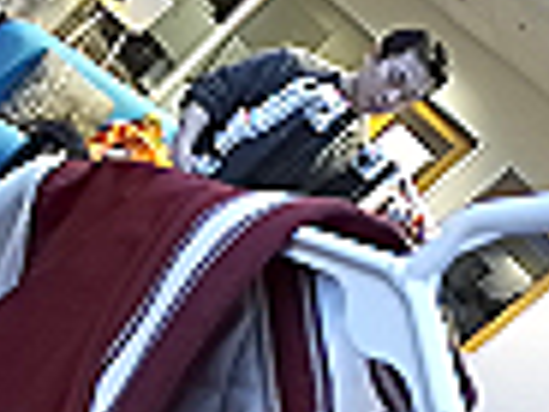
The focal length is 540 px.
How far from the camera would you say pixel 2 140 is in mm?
1155

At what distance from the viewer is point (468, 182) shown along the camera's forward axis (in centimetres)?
368.4

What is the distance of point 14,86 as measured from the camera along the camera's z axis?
5.854 feet

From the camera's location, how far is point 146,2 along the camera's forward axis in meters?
3.614

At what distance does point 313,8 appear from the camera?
4.221 meters

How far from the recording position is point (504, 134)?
3664 millimetres

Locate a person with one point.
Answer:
[307, 116]
